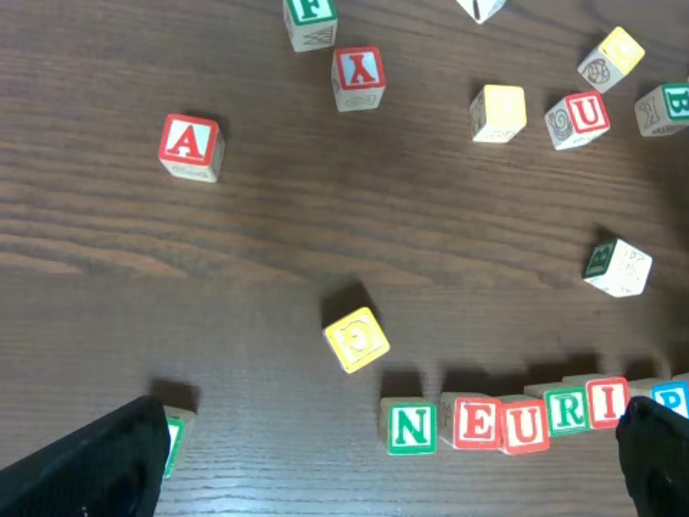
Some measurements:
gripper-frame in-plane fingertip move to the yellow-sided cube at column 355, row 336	2.0 cm left, 9.2 cm down
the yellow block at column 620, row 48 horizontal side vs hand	Right
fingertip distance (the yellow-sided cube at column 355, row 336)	18.5 cm
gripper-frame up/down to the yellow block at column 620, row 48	6.2 cm up
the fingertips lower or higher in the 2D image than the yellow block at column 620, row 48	Lower
